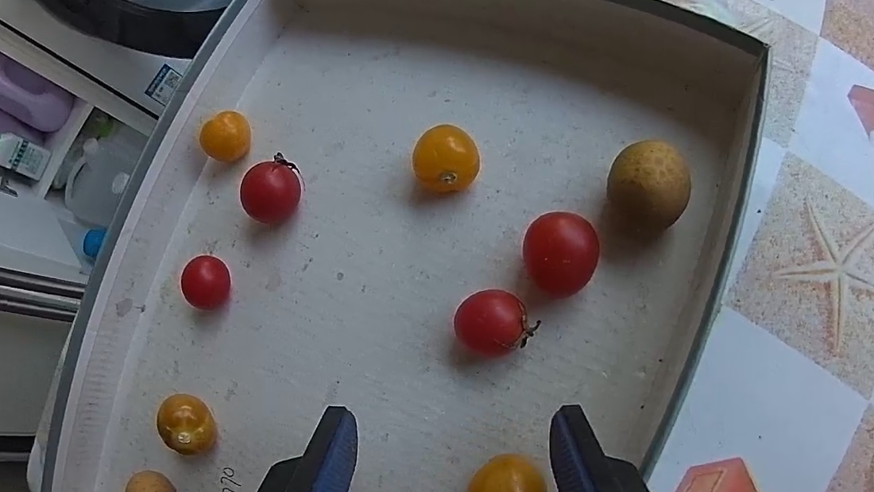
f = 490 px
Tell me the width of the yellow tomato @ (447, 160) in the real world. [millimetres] About 21 mm across.
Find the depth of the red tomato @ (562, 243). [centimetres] Roughly 13.0 cm.
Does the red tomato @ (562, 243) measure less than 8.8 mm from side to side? No
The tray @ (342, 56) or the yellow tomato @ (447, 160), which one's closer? The yellow tomato.
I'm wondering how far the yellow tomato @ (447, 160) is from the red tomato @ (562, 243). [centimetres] About 4.5 cm.
